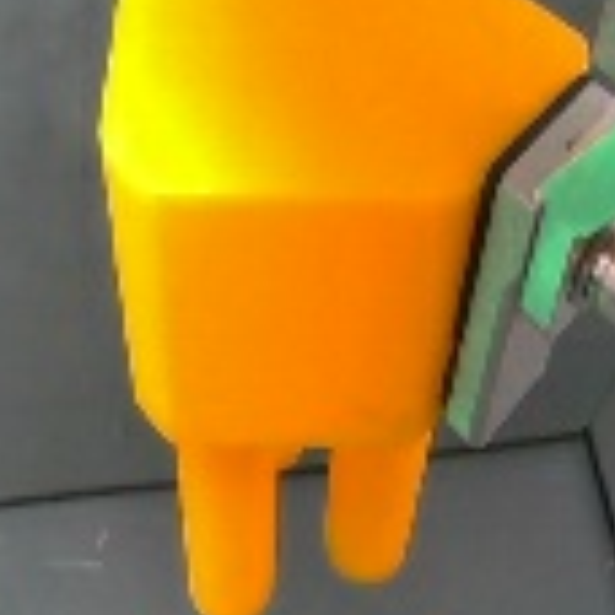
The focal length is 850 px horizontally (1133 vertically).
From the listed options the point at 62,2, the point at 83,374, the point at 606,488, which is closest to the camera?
the point at 62,2

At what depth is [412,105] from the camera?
0.383 feet

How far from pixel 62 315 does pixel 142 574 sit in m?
0.10

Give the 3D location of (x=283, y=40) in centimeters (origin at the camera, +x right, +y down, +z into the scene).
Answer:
(-0.4, -2.8, 12.3)

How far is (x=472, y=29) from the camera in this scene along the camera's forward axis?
0.13 m

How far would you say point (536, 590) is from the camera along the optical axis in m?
0.43

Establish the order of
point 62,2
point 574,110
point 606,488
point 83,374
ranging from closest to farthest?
point 574,110, point 62,2, point 83,374, point 606,488

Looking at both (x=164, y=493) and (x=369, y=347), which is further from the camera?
(x=164, y=493)

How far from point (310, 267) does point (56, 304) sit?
315mm

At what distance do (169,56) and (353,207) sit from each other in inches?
1.27

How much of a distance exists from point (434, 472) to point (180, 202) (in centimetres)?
36.4

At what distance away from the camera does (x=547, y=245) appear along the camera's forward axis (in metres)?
0.11

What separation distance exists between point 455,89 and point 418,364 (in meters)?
0.03

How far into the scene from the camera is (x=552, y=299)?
0.11 m

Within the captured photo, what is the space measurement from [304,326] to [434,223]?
0.070 feet

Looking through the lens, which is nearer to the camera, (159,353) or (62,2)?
(159,353)

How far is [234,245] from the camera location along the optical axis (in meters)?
0.11

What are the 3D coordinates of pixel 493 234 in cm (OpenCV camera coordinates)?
(2.4, -0.7, 11.1)

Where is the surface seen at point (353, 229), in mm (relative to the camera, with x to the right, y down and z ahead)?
(6, -7, 108)

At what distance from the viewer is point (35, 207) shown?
395 mm

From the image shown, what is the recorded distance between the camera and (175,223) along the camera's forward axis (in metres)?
0.11

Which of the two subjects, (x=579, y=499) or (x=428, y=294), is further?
(x=579, y=499)

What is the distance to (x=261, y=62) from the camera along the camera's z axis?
4.71 inches
